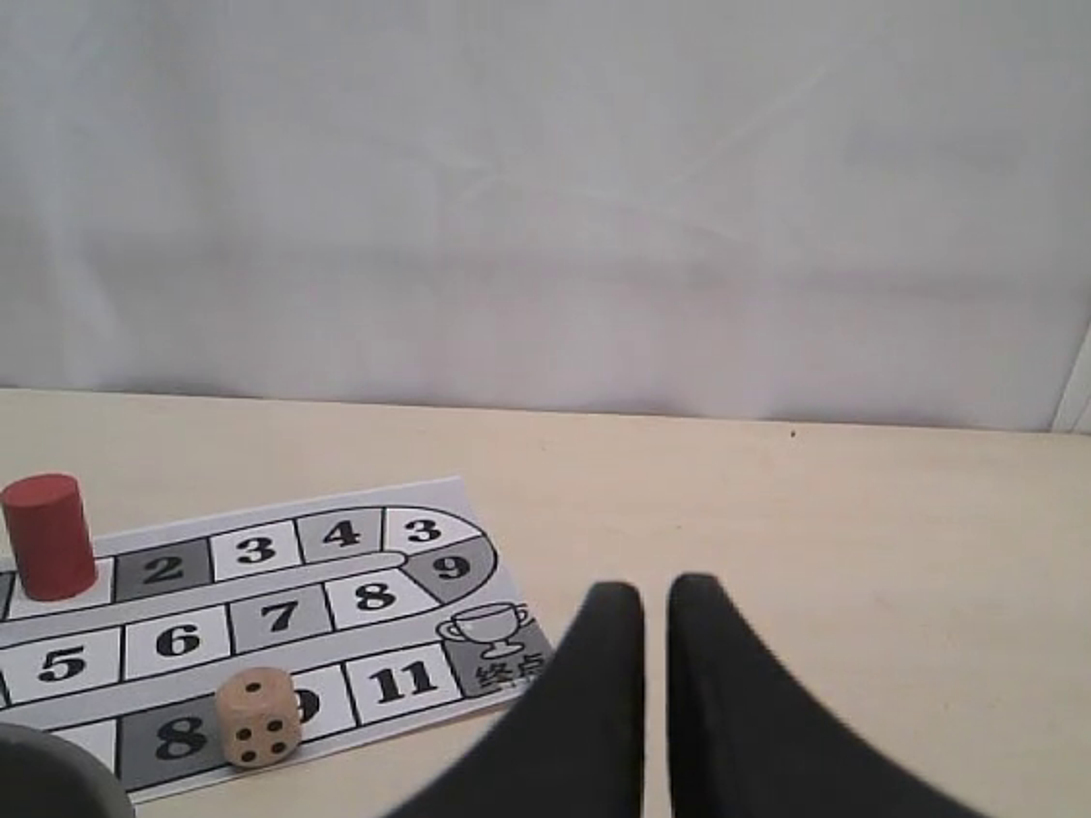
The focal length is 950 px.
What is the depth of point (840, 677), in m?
0.457
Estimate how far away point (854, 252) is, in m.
0.675
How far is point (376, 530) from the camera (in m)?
0.557
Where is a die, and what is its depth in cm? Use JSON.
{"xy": [256, 701], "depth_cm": 38.2}
